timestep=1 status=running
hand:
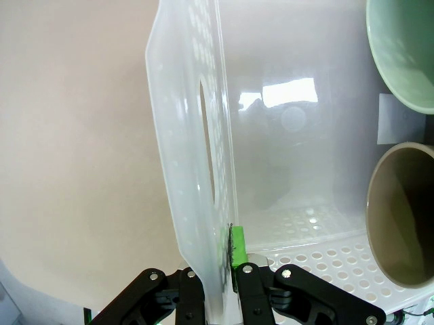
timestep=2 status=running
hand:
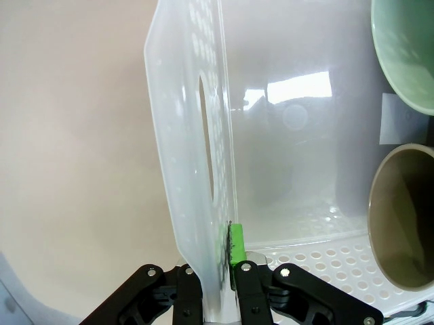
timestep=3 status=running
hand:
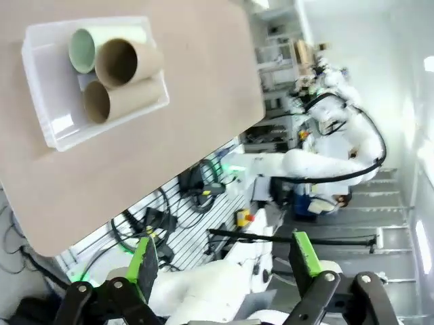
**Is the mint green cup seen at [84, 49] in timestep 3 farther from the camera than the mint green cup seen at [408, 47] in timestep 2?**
Yes.

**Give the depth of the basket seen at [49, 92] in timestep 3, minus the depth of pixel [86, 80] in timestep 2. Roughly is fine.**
20 centimeters.

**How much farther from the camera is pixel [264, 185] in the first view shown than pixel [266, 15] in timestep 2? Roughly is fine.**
6 centimeters.

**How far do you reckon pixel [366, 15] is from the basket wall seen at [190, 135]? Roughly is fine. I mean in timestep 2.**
About 17 centimeters.

